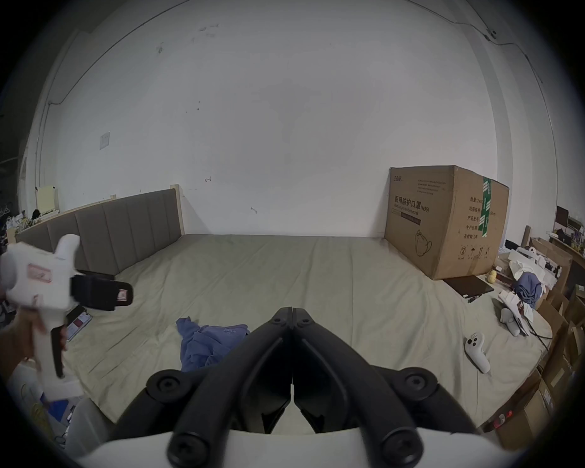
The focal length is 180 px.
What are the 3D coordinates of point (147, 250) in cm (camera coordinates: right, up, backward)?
(-85.5, -9.9, -82.8)

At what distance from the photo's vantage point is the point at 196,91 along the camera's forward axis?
3.063 ft

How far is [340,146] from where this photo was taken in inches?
40.99

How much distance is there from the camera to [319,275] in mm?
699

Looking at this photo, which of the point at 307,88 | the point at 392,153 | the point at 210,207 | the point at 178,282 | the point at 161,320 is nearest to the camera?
the point at 161,320

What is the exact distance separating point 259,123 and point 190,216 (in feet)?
2.755

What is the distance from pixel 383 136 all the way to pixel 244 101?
37.83 inches

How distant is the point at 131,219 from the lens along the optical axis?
2.311 feet

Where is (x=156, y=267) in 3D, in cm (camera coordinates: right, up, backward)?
(-65.0, -16.2, -69.2)

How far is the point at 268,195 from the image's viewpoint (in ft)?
3.805

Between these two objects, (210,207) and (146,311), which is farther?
(210,207)

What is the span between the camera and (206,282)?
2.057 ft

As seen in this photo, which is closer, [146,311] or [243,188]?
[146,311]

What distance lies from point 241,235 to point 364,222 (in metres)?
0.858

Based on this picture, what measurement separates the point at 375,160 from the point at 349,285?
2.872ft

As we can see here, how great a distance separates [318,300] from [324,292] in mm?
50

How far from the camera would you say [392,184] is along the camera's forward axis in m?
1.054

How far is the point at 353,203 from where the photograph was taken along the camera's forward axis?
114.9 cm

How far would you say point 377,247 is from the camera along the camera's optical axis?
3.260ft

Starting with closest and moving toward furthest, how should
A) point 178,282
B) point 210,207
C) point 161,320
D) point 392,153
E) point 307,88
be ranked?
point 161,320, point 178,282, point 307,88, point 392,153, point 210,207

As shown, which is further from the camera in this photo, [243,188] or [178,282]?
[243,188]

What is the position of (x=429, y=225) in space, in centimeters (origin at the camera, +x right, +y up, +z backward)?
(63.9, 4.2, -67.9)

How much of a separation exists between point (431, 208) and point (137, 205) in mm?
1504
